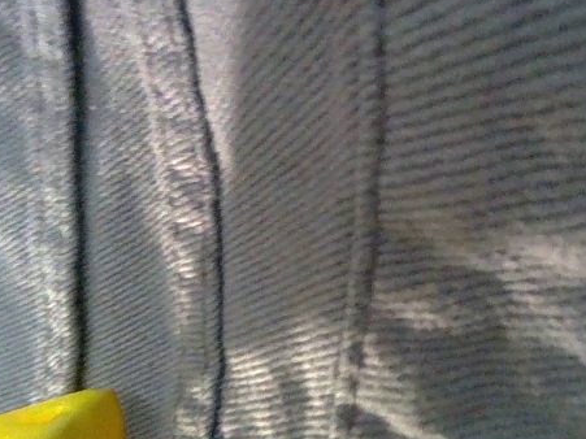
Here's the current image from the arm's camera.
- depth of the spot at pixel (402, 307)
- That's 6.2 cm.
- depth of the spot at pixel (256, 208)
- That's 7.7 cm.
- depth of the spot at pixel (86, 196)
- That's 9.7 cm.
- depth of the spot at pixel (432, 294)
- That's 6.0 cm.
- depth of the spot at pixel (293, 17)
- That's 6.6 cm.
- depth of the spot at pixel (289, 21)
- That's 6.6 cm.
